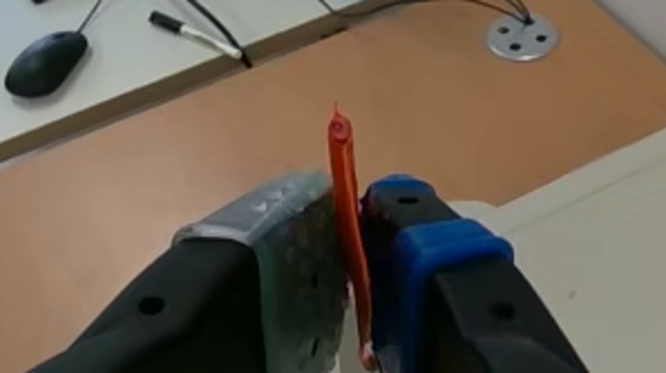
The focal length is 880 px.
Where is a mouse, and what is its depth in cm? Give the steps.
Pixel: (39, 70)
Opposite edges: (16, 95), (79, 32)
Apparent size = sqrt((79 - 16)^2 + (95 - 32)^2) = 89 px
Actual size ≈ 9.7 cm
Depth = focal length * actual size / apparent size = 880 * 9.7 / 89 = 95.9 cm
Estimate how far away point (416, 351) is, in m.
0.104
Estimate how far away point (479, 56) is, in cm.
92.3
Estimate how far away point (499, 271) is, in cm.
10.0
